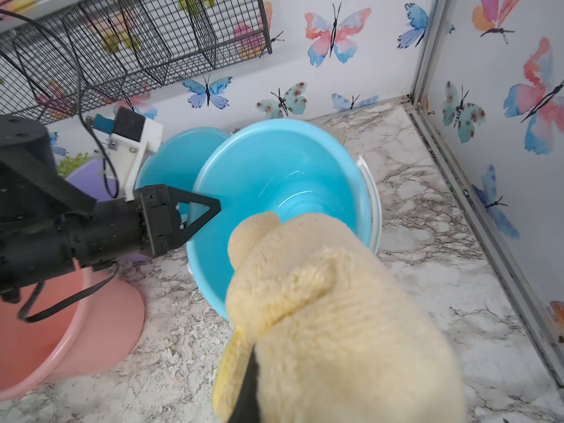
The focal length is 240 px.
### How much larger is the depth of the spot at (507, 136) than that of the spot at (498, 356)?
0.072 meters.

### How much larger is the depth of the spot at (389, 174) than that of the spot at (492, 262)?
0.113 meters.

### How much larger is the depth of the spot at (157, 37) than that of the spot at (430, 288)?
0.067 meters.

